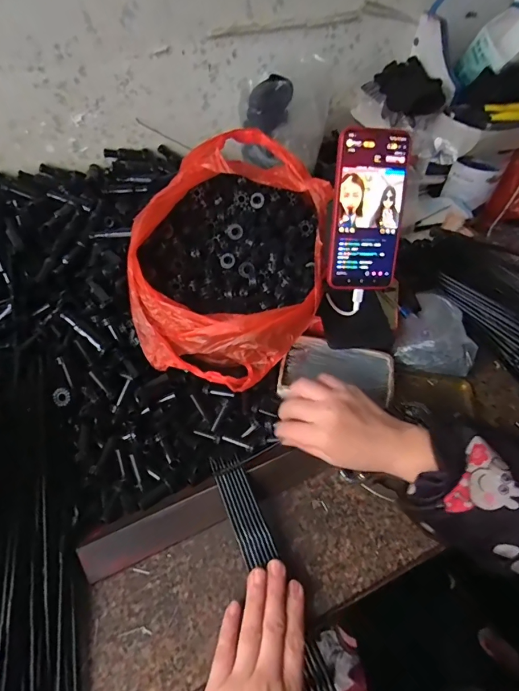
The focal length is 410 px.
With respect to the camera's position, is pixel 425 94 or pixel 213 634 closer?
pixel 213 634

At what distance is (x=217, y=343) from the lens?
442mm

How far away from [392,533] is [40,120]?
0.683m

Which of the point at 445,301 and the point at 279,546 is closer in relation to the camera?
the point at 279,546

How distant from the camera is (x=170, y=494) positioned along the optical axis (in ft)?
1.298

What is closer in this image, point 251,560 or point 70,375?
point 251,560

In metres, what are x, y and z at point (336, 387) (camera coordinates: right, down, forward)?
(0.073, 0.041, 0.391)

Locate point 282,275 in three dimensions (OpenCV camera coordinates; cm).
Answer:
(2.7, -8.1, 47.7)

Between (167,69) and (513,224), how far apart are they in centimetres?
69.7

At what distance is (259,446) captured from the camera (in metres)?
0.433

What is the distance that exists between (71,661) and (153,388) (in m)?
0.239

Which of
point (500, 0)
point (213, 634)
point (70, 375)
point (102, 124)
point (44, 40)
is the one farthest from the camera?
point (500, 0)

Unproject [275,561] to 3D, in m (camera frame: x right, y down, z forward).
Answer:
(0.014, 0.189, 0.358)

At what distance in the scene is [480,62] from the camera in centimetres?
72.0

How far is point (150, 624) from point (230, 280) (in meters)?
0.345

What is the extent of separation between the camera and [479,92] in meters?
0.715

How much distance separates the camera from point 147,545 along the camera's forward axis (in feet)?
1.238

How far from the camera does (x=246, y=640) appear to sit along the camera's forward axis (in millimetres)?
322

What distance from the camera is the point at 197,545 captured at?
382 mm

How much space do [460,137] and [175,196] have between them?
1.645 feet

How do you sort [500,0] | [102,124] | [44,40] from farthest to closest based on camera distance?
1. [500,0]
2. [102,124]
3. [44,40]

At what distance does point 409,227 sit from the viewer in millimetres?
679

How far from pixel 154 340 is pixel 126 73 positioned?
402mm
